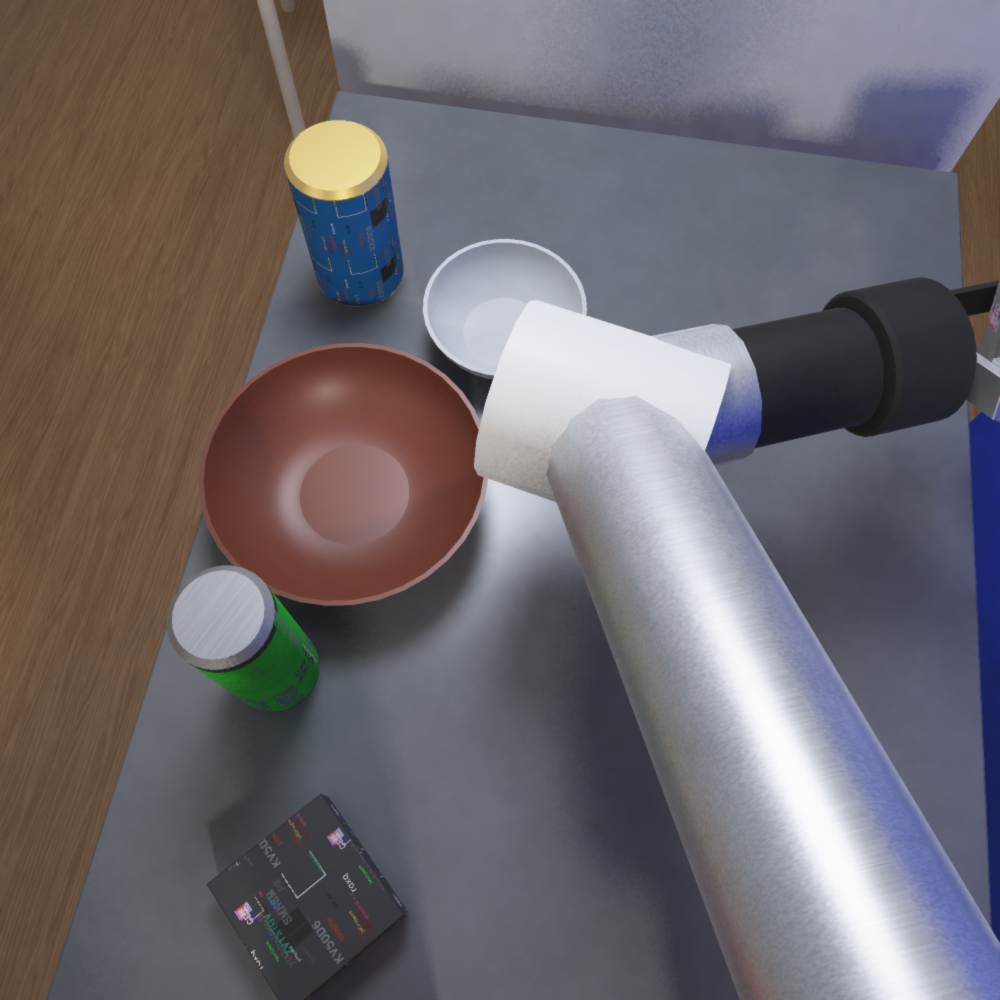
[request] Give me the depth of the bowl at pixel column 342, row 474. Round it. Use a full sentence.
[reply] The bowl at pixel column 342, row 474 is at a depth of 24 inches.
[request] how far away is the surface at column 160, row 616 from the camera in this shot
Round it. Use a full sentence.
[reply] The surface at column 160, row 616 appears at a camera distance of 56 inches.
[request] Tell me how far into the scene the box at pixel column 307, row 900 sits, measured from the camera. Round it. Use a full sentence.
[reply] The box at pixel column 307, row 900 appears at a camera distance of 19 inches.
[request] Find which of the can at pixel column 243, row 638 and the surface at column 429, row 556 lies farther from the camera. Use a full sentence.
[reply] Depth comparison of the can at pixel column 243, row 638 and the surface at column 429, row 556: the farther is the surface at column 429, row 556.
[request] What's the camera depth reading for the surface at column 389, row 584? Round it. Use a full sentence.
[reply] Measured from the camera, the surface at column 389, row 584 is 22 inches away.
